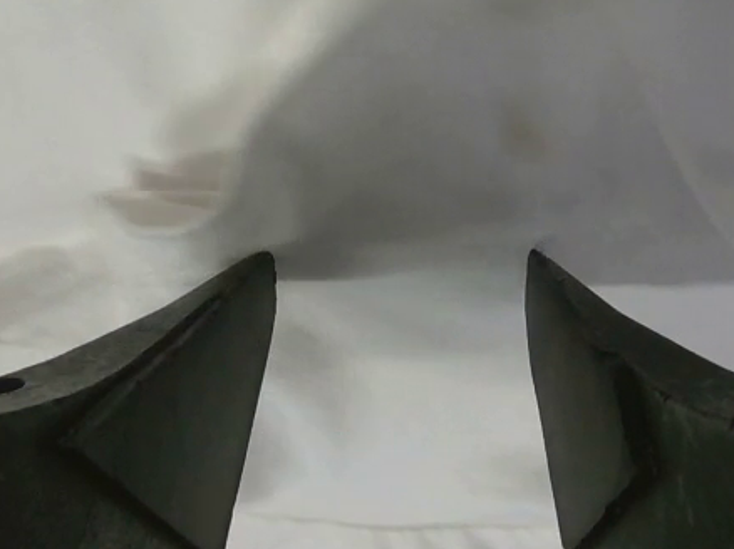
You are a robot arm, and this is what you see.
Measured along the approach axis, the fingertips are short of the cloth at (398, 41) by 28 mm.
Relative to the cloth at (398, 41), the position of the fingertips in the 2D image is lower.
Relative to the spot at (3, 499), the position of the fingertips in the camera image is higher.
